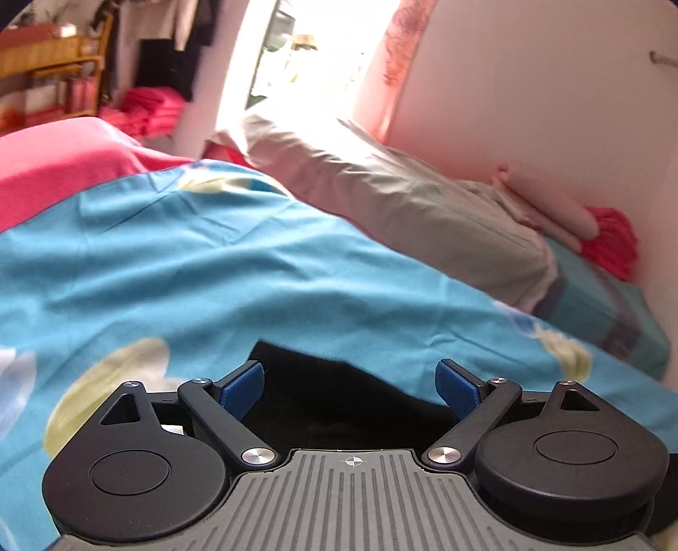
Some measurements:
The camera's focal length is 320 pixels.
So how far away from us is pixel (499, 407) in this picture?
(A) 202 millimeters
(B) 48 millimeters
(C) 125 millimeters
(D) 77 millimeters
(D) 77 millimeters
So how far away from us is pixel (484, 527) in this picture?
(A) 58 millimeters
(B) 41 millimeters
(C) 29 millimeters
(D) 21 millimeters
(B) 41 millimeters
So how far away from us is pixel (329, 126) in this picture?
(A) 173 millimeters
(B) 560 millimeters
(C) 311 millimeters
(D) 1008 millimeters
(D) 1008 millimeters
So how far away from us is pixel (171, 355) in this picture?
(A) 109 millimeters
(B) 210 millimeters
(B) 210 millimeters
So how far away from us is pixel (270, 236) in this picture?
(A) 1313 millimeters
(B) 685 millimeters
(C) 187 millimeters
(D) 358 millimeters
(D) 358 millimeters
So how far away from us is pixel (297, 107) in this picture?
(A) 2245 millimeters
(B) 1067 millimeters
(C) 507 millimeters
(B) 1067 millimeters
